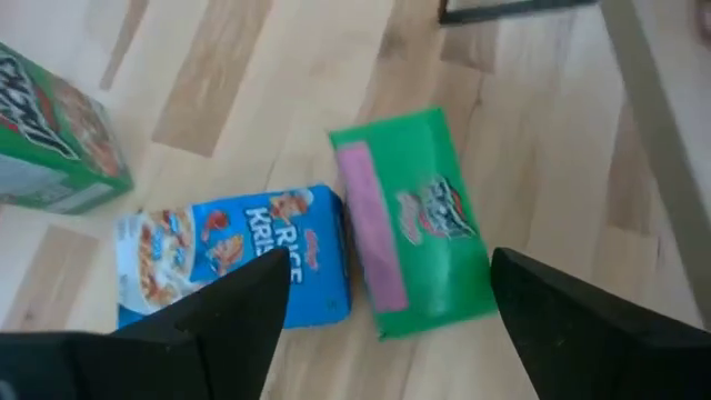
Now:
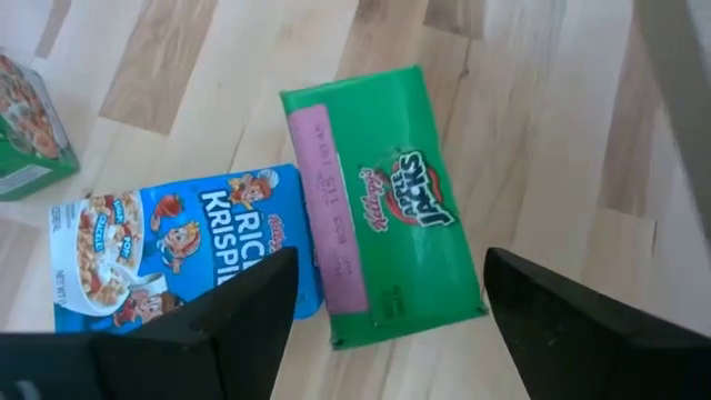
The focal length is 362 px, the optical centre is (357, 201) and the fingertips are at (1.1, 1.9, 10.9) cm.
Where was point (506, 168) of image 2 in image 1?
[517, 186]
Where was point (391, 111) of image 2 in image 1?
[417, 143]
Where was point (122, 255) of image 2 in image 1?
[176, 262]
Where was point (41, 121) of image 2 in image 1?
[105, 146]
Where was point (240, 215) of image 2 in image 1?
[279, 229]
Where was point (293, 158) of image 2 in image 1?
[330, 181]
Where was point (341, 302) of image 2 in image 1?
[384, 302]
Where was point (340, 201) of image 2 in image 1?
[382, 219]
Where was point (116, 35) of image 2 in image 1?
[167, 70]
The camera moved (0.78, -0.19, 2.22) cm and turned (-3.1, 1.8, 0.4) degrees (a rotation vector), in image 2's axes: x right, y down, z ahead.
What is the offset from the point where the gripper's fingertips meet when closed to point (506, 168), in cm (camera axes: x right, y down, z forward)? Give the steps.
In image 1: (517, 186)
Lens distortion: small
Without the rotation = (517, 186) rotated by (3.1, -1.8, -0.4) degrees = (504, 166)
Disparity in x = 504 - 506 = -2 px, too small to triangulate
Depth by eye ≈ 22.0 cm
Right of the camera = (x - centre x) · depth / focal length = (506 - 357) · 22.0 / 362 = 9.1 cm
Down from the camera = (y - centre y) · depth / focal length = (168 - 201) · 22.0 / 362 = -2.0 cm
Offset = (right, down, depth) - fingertips = (9.1, -2.0, 22.0) - (1.1, 1.9, 10.9) = (8.0, -3.9, 11.1) cm
Between the fingers? no
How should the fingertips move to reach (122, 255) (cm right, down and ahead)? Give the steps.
In image 1: (176, 262)
Lens distortion: small
Without the rotation = (176, 262) rotated by (3.1, -1.8, -0.4) degrees = (163, 244)
Disparity in x = 163 - 122 = 41 px
Pixels from centre = 163 - 357 = -194 px
Depth = (focal length · move right - pixels from centre · move ahead) / disparity = (362 · 0.78 - (-194) · 2.22) / 41 = (282.36 - (-430.68)) / 41 = 713.04 / 41 = 17.4 cm
Right of the camera ≈ -11.5 cm
Down from the camera ≈ 2.6 cm
Offset = (right, down, depth) - fingertips = (-11.5, 2.6, 17.4) - (1.1, 1.9, 10.9) = (-12.6, 0.7, 6.5) cm
Between the fingers? no
